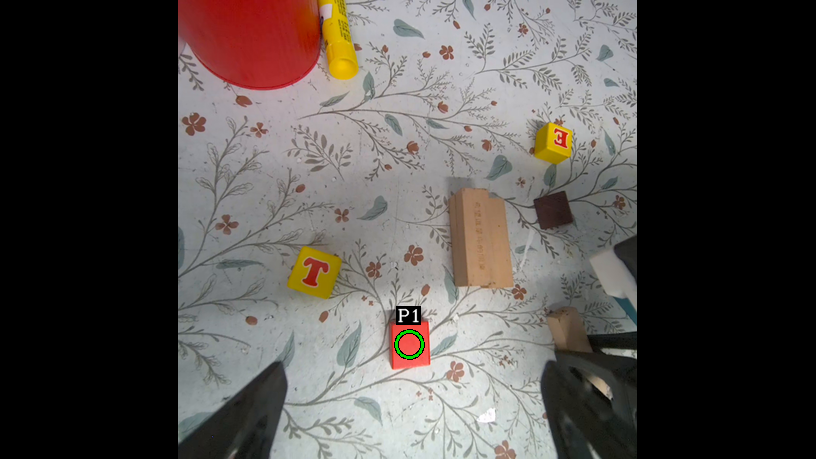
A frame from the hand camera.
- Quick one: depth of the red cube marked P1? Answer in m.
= 0.196
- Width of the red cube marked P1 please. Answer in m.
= 0.030
